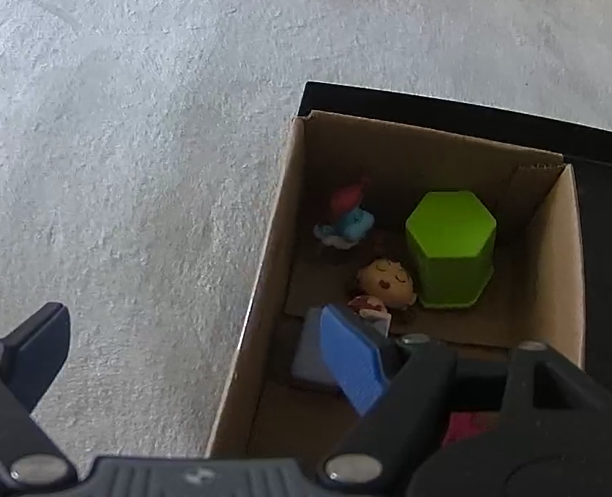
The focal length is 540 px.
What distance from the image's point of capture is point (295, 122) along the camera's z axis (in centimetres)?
26.3

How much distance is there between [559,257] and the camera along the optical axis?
0.833 feet

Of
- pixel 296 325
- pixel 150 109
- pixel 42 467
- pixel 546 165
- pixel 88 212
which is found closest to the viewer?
pixel 42 467

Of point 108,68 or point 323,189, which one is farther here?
point 108,68

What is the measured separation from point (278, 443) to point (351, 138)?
0.161m

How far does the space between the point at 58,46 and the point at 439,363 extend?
480mm

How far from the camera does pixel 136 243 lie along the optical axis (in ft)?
1.088

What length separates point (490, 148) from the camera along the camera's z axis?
0.856ft

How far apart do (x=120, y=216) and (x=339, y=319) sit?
0.830 feet

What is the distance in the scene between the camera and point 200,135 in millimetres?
382

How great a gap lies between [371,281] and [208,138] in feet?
0.566

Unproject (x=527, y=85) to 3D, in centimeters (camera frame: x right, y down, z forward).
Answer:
(20.3, -13.6, 43.4)

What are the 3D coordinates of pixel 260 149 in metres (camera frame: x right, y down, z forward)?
(-0.032, -0.070, 0.378)

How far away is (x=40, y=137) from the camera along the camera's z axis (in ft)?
1.240

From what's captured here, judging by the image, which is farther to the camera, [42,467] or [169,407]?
[169,407]

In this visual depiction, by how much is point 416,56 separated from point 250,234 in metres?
0.232

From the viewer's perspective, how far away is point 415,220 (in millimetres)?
286

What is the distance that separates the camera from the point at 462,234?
27.4 cm

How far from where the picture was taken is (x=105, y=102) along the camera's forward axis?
1.313ft

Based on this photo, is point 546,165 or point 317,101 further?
point 317,101

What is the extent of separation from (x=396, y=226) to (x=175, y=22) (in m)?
0.297

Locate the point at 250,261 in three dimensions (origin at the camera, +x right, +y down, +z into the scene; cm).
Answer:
(-3.4, 0.8, 33.4)

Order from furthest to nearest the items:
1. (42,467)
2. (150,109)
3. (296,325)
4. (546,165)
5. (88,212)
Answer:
(150,109), (88,212), (296,325), (546,165), (42,467)
